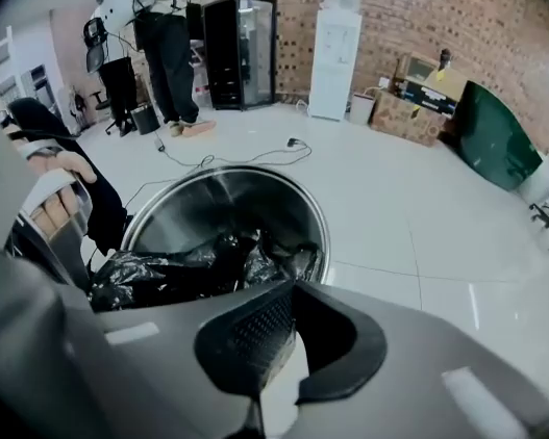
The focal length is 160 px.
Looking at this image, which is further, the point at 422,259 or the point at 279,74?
the point at 279,74

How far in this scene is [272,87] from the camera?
1.308m

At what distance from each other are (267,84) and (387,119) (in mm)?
1194

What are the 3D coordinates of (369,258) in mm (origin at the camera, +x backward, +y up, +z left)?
(-432, -128, -291)

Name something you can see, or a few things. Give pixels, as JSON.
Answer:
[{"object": "bag", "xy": [181, 266]}]

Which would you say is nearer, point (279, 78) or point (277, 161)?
point (277, 161)

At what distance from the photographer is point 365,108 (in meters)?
0.965

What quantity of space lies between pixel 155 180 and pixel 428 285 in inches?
48.87

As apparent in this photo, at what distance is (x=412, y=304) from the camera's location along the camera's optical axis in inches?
12.89

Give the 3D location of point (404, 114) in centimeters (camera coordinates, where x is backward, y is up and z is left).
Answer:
(-81.8, 81.7, -100.9)

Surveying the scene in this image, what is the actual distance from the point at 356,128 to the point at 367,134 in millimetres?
122

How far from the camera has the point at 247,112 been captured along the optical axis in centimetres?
128.5

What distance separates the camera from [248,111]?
4.285 feet

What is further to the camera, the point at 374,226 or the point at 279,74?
the point at 279,74

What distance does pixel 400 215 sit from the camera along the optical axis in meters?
0.513

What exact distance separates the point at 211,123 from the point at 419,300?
1.571 metres

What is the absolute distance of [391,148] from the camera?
844mm

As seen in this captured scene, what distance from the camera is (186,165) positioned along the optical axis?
0.783 metres
